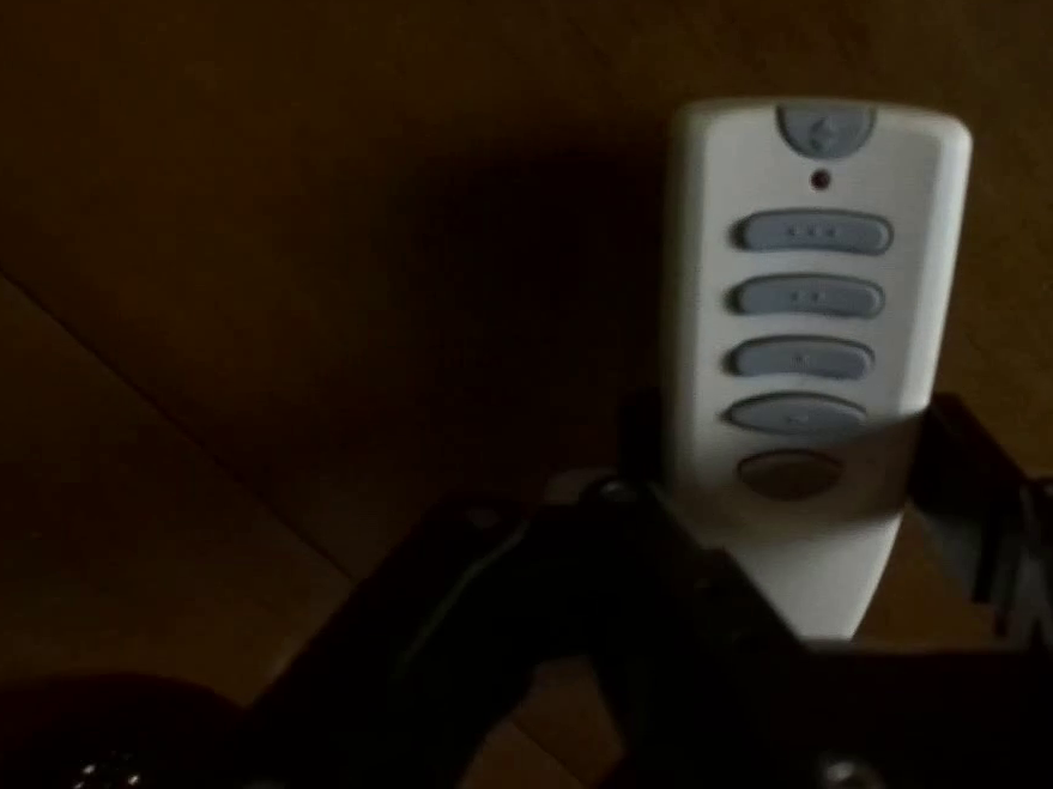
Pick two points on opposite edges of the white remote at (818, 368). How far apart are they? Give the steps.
True size ≈ 4.7 cm
Endpoints: (661, 349), (934, 383)
Size in pixels = √((934 - 661)² + (383 - 349)²) = 275 px
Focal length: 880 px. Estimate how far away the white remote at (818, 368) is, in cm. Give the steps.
Depth = focal length · true size / size in pixels = 880 · 4.7 / 275 = 15.0 cm
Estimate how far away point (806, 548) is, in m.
0.159
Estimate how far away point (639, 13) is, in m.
0.169
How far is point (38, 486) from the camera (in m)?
0.219
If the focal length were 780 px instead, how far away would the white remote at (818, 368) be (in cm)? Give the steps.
Depth = focal length · true size / size in pixels = 780 · 4.7 / 275 = 13.3 cm
